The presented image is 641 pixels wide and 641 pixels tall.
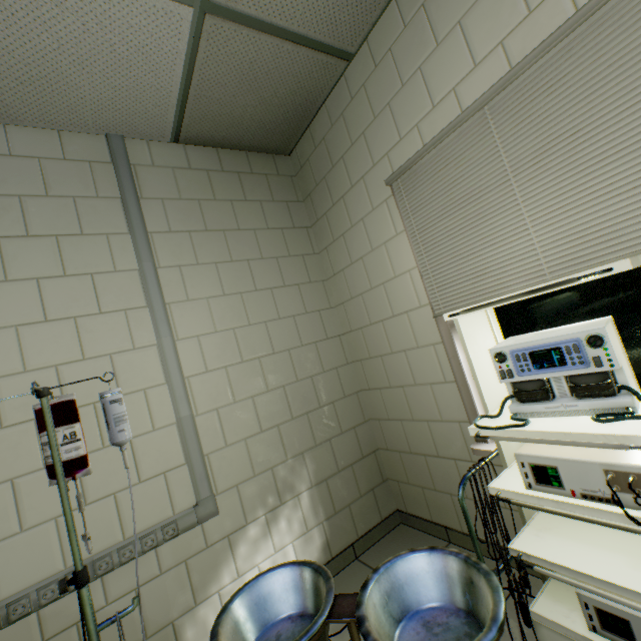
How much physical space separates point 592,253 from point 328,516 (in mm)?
2232

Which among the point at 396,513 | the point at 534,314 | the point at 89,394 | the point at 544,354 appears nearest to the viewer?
the point at 544,354

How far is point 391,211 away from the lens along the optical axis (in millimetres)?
2115

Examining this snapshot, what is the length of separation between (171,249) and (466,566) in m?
2.26

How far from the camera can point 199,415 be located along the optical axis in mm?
2041

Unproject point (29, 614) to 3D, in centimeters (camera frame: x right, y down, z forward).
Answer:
(-132, 133, 145)

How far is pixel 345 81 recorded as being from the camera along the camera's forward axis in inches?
87.7

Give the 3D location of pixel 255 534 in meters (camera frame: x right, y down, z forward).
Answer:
(-0.41, 1.36, 2.04)

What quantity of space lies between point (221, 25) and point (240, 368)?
196 centimetres

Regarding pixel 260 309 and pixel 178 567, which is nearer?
pixel 178 567

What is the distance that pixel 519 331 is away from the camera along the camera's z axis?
1722 millimetres

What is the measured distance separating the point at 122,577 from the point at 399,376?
1.97 meters

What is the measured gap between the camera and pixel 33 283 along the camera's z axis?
1767 mm

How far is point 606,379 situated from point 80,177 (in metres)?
2.79

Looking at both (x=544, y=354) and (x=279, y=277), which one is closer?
(x=544, y=354)

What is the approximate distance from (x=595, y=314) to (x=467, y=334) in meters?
0.67

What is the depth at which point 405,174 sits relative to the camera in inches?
75.8

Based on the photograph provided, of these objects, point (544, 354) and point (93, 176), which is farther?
point (93, 176)

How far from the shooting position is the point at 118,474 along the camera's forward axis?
1.76 meters

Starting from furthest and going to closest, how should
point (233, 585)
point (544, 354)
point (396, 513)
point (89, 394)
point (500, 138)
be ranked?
1. point (396, 513)
2. point (233, 585)
3. point (89, 394)
4. point (500, 138)
5. point (544, 354)

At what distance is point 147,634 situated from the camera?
1.67 meters

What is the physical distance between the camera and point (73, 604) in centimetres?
156

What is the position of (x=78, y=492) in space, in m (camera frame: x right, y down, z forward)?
(-0.71, 0.50, 0.94)
